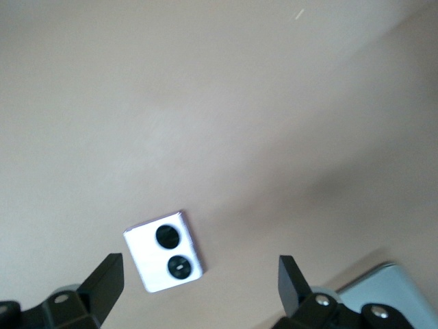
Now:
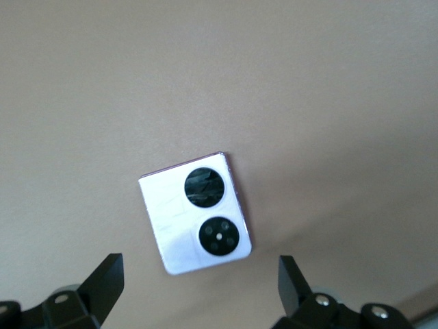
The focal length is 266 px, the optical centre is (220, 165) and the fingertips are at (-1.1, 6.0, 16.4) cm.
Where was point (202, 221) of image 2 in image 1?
[168, 258]
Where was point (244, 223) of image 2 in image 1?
[196, 257]
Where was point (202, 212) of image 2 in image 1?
[168, 252]
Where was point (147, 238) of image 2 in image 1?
[132, 269]
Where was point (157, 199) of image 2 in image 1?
[137, 245]
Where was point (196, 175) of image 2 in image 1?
[162, 229]
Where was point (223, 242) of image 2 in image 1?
[182, 271]
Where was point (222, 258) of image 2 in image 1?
[183, 280]
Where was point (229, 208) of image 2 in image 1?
[184, 249]
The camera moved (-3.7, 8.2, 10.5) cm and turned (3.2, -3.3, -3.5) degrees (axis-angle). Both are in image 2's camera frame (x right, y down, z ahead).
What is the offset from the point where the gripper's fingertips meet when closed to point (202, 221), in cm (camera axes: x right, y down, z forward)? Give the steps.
Same point in image 1: (168, 258)
Lens distortion: small
Without the rotation = (168, 258) rotated by (-3.2, 3.3, 3.5) degrees = (177, 271)
Parallax in y = 271 − 221 = 50 px
Pixels from centre = 271 − 165 = 106 px
Depth = (focal length × move down − pixels from centre × move ahead) / parallax = (266 × 8.2 − 106 × 10.5) / 50 = (2181.2 − 1113) / 50 = 1068.2 / 50 = 21.4 cm
Right of the camera = (x − centre x) × depth / focal length = (202 − 220) × 21.4 / 266 = -1.4 cm
Down from the camera = (y − centre y) × depth / focal length = (221 − 165) × 21.4 / 266 = 4.5 cm
From the fingertips = (right, down, depth) − fingertips = (-1.4, 4.5, 21.4) − (-1.1, 6.0, 16.4) = (-0.3, -1.5, 5.0) cm
Between the fingers? no
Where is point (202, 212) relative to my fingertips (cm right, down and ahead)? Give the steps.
Same point in image 1: (168, 252)
Lens distortion: small
Without the rotation = (168, 252) rotated by (-3.2, 3.3, 3.5) degrees = (177, 265)
Parallax in y = 265 − 212 = 53 px
Pixels from centre = 265 − 165 = 100 px
Depth = (focal length × move down − pixels from centre × move ahead) / parallax = (266 × 8.2 − 100 × 10.5) / 53 = (2181.2 − 1050) / 53 = 1131.2 / 53 = 21.3 cm
Right of the camera = (x − centre x) × depth / focal length = (202 − 220) × 21.3 / 266 = -1.4 cm
Down from the camera = (y − centre y) × depth / focal length = (212 − 165) × 21.3 / 266 = 3.8 cm
From the fingertips = (right, down, depth) − fingertips = (-1.4, 3.8, 21.3) − (-1.1, 6.0, 16.4) = (-0.3, -2.2, 4.9) cm
Between the fingers? no
